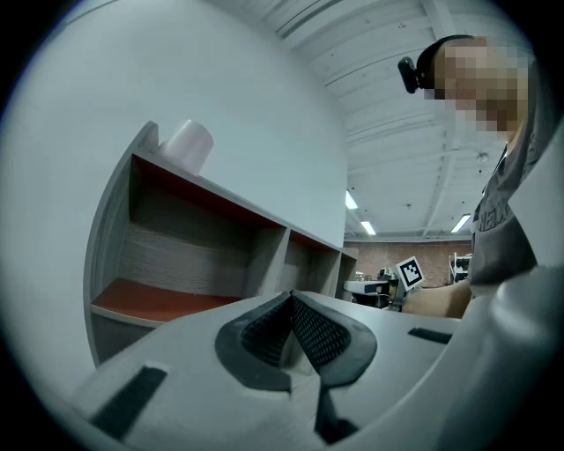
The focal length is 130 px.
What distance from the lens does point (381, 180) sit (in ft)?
7.128

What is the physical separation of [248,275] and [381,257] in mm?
5856

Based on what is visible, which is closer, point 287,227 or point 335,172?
point 287,227

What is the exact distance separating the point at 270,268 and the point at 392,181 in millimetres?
2955

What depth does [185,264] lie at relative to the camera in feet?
0.872

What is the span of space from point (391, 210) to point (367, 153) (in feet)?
7.422

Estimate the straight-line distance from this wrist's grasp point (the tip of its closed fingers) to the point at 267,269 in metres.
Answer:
0.211

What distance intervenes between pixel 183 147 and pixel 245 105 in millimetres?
386

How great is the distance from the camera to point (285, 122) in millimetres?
520

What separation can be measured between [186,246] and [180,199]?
0.111 m

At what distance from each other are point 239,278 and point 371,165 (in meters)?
2.278

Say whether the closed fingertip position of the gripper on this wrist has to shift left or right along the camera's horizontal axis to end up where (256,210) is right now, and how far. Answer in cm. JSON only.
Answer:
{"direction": "left", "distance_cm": 6.1}

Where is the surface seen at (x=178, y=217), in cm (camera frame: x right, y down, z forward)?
(-24.2, -1.9, 25.9)

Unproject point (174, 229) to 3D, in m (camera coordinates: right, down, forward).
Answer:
(-0.249, 0.009, 0.252)

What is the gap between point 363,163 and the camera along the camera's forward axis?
6.382ft

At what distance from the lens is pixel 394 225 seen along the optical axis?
3889 mm

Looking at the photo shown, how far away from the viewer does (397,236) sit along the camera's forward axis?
4.311 meters

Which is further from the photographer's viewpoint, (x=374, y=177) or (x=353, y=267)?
(x=374, y=177)

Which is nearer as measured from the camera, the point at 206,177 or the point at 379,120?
the point at 206,177

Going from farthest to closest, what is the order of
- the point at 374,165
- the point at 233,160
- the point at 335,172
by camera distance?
the point at 374,165, the point at 335,172, the point at 233,160

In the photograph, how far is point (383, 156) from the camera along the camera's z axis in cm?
165.4

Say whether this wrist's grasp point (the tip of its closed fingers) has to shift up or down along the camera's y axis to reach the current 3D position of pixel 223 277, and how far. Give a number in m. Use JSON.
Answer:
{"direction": "down", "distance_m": 0.089}

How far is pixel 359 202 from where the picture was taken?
3.138 meters

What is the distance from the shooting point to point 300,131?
59.9 centimetres

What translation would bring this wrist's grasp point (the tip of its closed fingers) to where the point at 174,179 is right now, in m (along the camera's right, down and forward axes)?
(-0.180, -0.126, 0.058)

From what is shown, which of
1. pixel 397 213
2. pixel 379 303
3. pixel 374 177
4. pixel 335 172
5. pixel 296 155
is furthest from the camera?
pixel 397 213

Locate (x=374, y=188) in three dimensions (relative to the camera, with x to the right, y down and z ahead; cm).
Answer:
(193.4, -79.6, 245.1)
